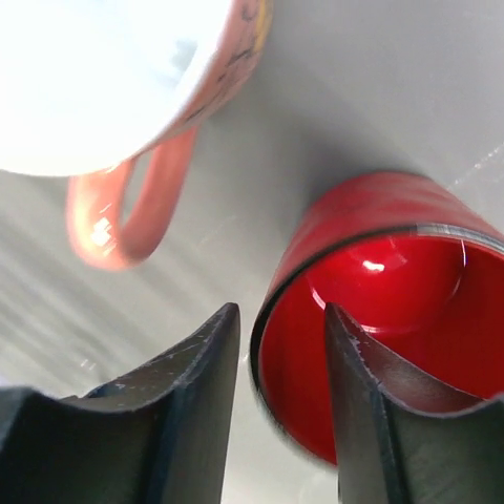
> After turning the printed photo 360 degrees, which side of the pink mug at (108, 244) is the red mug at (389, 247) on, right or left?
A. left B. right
B.
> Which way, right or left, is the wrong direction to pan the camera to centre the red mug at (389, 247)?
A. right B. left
B.
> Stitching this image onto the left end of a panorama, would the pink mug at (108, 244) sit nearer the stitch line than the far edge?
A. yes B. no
B.
